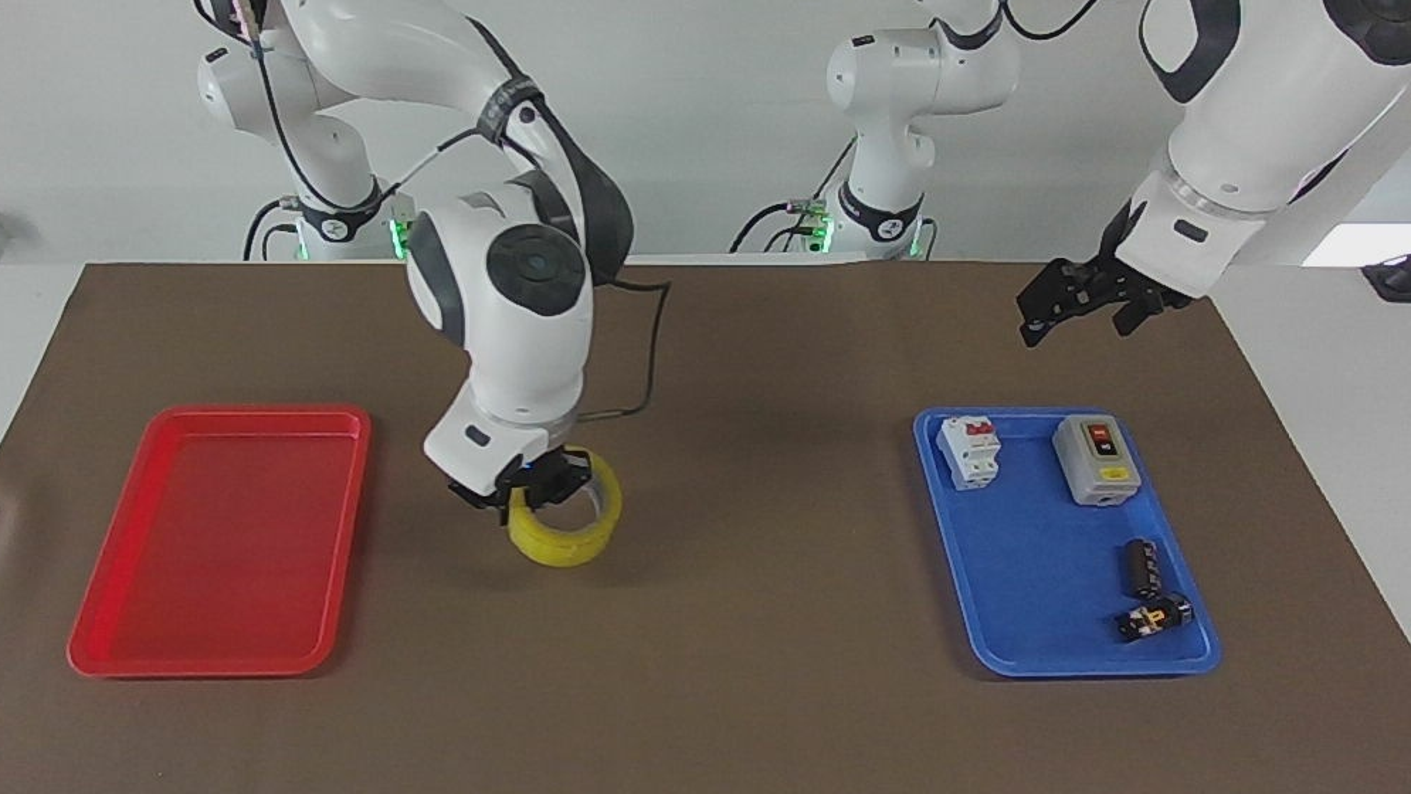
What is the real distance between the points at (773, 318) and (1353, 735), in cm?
77.0
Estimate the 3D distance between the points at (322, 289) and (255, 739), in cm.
61.5
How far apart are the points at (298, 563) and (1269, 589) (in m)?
1.08
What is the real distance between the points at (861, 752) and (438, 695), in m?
0.42
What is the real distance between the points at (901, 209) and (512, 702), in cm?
90.0
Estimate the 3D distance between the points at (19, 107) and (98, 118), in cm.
14.0
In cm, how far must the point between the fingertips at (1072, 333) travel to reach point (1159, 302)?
7.6
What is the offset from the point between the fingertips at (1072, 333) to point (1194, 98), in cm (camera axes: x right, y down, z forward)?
-2.8, -13.4, -20.9
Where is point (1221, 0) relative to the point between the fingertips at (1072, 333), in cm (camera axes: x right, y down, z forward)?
-3.3, -18.3, -24.2
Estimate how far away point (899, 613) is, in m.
0.94
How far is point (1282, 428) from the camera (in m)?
1.10
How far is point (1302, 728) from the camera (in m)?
0.88
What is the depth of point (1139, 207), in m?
0.61
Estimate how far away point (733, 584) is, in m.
0.96
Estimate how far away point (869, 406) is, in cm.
110.5
